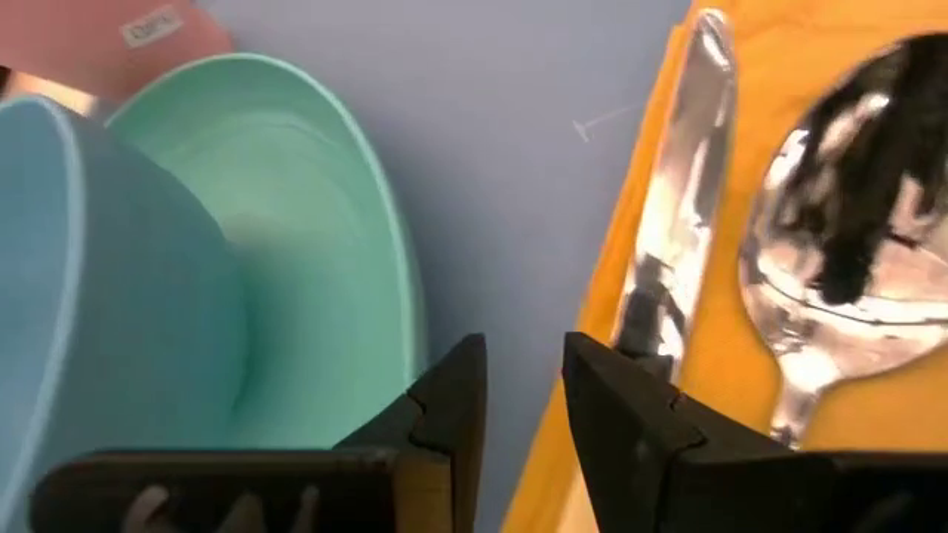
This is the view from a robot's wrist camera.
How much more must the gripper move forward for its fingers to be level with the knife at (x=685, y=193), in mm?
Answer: 19 mm.
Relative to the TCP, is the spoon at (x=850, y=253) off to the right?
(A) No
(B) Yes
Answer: B
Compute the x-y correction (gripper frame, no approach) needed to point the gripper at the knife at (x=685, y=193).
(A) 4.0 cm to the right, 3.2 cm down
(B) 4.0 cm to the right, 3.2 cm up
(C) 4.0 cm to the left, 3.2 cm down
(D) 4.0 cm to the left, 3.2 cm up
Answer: B
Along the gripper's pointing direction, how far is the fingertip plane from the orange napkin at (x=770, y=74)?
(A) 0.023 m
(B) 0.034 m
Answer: B
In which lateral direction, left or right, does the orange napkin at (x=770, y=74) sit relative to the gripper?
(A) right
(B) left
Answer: A
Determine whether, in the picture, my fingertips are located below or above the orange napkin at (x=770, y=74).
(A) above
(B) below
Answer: B
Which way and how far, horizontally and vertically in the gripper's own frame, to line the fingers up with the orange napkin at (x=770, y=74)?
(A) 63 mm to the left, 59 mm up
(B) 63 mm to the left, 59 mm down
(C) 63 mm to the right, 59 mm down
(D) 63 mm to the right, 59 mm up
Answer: D
